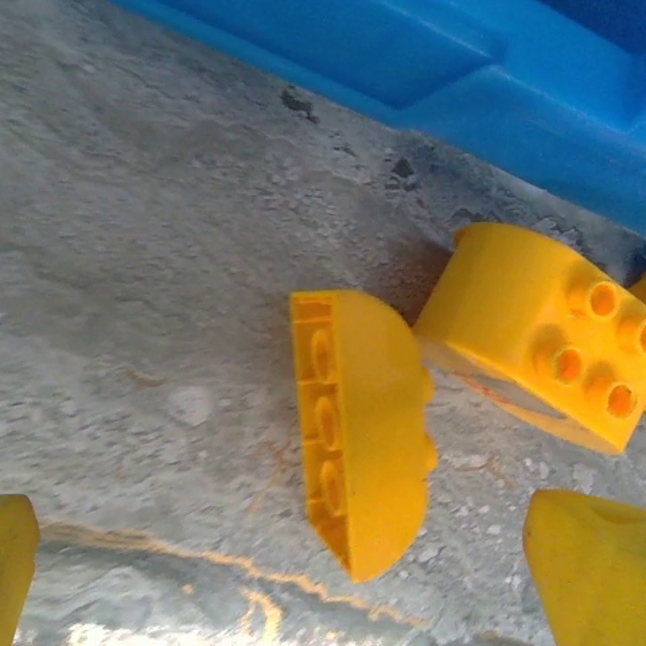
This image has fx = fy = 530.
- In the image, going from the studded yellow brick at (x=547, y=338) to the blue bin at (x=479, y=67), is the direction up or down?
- up
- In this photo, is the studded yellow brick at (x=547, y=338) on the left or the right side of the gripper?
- right
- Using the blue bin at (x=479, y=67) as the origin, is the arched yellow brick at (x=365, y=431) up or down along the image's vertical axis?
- down
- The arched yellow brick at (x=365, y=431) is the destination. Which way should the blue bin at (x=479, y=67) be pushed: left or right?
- left
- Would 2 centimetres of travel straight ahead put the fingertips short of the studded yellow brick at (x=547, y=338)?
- yes
